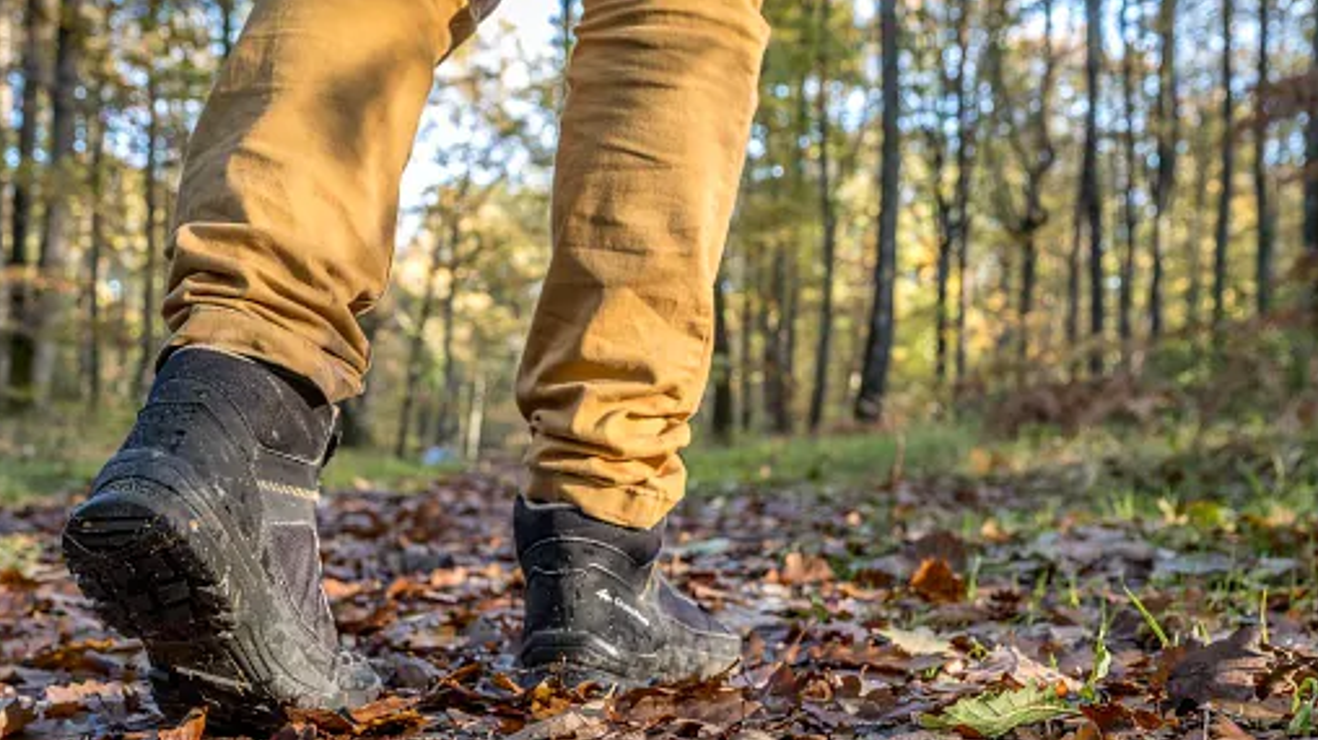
Operator: Now determine: the boot sole at (x=195, y=608) or the spot at (x=629, y=338), which is farther from the camera?
(A) the boot sole at (x=195, y=608)
(B) the spot at (x=629, y=338)
Robot: B
Operator: Now determine: the spot at (x=587, y=128) or the hiking boot at (x=219, y=543), which is farther from the camera?
(A) the hiking boot at (x=219, y=543)
(B) the spot at (x=587, y=128)
Robot: B
Operator: Report the point-to-point distance between the spot at (x=629, y=338) and the boot sole at (x=195, y=608).
(A) 144 mm
(B) 301 mm
Robot: B
Operator: Compute the depth of the spot at (x=665, y=266) in camera coordinates.
(A) 5650 mm
(B) 1561 mm
(C) 2970 mm
(D) 821 mm
Robot: D
Operator: Give the depth of the spot at (x=644, y=14) relative to the camera.
(A) 814 mm
(B) 442 mm
Robot: A
Operator: Let me check the distance from the spot at (x=665, y=266) to the hiking boot at (x=219, y=543).
(A) 317 mm
(B) 510 mm
Robot: A
